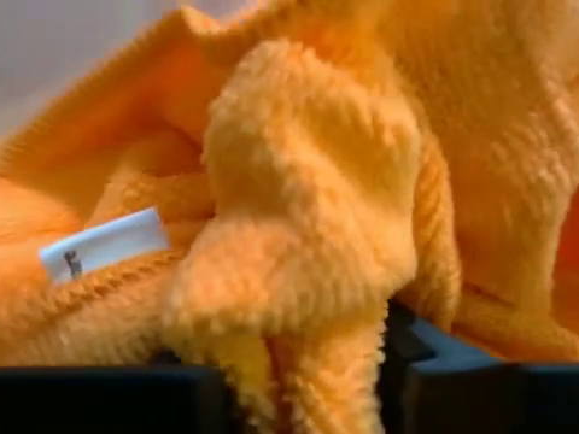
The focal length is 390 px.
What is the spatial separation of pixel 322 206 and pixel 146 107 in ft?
0.193

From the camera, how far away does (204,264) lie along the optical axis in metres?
0.068

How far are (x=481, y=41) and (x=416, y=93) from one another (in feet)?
0.055

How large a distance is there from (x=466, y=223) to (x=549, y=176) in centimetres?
1.9

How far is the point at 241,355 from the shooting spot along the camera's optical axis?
0.198ft

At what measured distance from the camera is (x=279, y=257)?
6.6 centimetres

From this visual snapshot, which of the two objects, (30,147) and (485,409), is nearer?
(485,409)

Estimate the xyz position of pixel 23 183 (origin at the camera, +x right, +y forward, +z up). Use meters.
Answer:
(-0.070, 0.099, 0.009)

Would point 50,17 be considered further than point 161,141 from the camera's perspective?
Yes

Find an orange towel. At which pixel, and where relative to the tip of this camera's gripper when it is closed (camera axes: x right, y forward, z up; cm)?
(356, 157), offset (0.8, -3.6, 3.0)

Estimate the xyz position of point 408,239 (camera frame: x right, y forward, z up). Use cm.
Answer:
(2.3, 7.8, -0.4)

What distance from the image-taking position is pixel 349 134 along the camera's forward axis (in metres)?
0.072

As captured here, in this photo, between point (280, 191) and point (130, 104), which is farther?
point (130, 104)

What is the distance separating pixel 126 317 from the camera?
0.073m

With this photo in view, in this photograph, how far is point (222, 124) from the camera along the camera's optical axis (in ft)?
0.235

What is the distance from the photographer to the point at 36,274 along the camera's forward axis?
0.255 ft

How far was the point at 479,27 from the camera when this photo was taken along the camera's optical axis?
0.084m

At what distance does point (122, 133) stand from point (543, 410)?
0.330 feet
